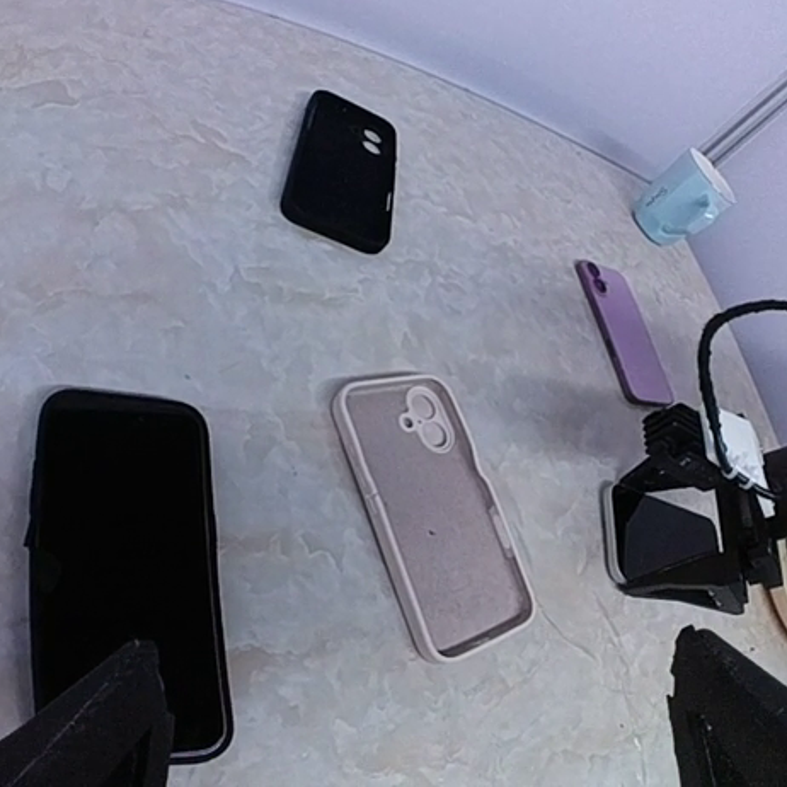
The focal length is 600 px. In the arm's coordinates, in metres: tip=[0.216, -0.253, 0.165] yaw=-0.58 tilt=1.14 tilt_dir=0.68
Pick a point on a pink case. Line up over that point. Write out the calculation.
Pink case: at (430, 498)
Spot straight below the gripper: (202, 699)
Offset right in the picture ≈ 0.112 m
Offset up in the picture ≈ 0.114 m
Picture right, in the arm's axes = (cos(yaw), sin(yaw)) = (cos(-0.58), sin(-0.58)) = (0.836, -0.548)
Picture up, in the arm's axes = (-sin(yaw), cos(yaw)) = (0.548, 0.836)
Move = offset right * picture right + offset up * picture up = 0.112 * (0.836, -0.548) + 0.114 * (0.548, 0.836) = (0.156, 0.034) m
New position = tip + move = (0.216, -0.253) + (0.156, 0.034) = (0.372, -0.219) m
Distance to move = sqrt(0.156^2 + 0.034^2) = 0.160 m
Lined up already (within 0.02 m)? 0.160 >= 0.02, so no
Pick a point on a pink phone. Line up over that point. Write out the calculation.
Pink phone: at (644, 385)
Spot straight below the gripper: (202, 699)
Offset right in the picture ≈ 0.335 m
Offset up in the picture ≈ 0.257 m
Picture right, in the arm's axes = (cos(yaw), sin(yaw)) = (cos(-0.58), sin(-0.58)) = (0.836, -0.548)
Picture up, in the arm's axes = (-sin(yaw), cos(yaw)) = (0.548, 0.836)
Move = offset right * picture right + offset up * picture up = 0.335 * (0.836, -0.548) + 0.257 * (0.548, 0.836) = (0.421, 0.031) m
New position = tip + move = (0.216, -0.253) + (0.421, 0.031) = (0.637, -0.222) m
Distance to move = sqrt(0.421^2 + 0.031^2) = 0.422 m
Lined up already (within 0.02 m)? 0.422 >= 0.02, so no
